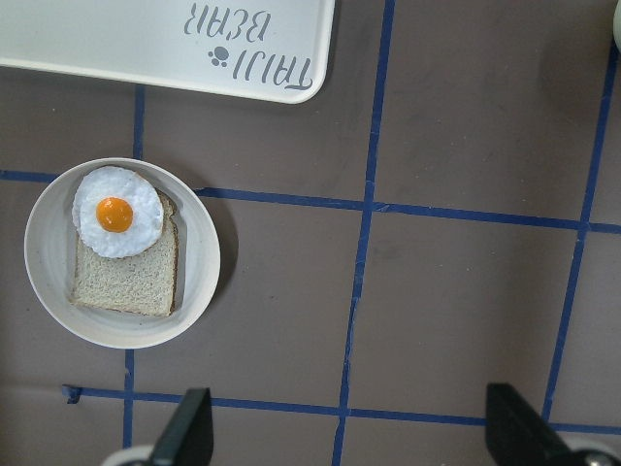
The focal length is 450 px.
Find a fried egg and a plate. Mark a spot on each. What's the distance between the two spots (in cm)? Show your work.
Fried egg: pixel (117, 213), depth ≈ 44.6 cm
Plate: pixel (50, 230), depth ≈ 46.6 cm
Offset in the image plane ≈ 8.0 cm
Depth offset = 46.6 − 44.6 = 2.0 cm
Total distance = √(offset in the image plane² + depth offset²) = √(8.0² + 2.0²) = 8.2 cm
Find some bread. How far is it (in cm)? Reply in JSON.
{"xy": [137, 283], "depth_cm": 47.1}
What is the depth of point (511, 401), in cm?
13.1
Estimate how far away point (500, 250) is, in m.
0.491
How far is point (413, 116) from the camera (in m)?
0.466
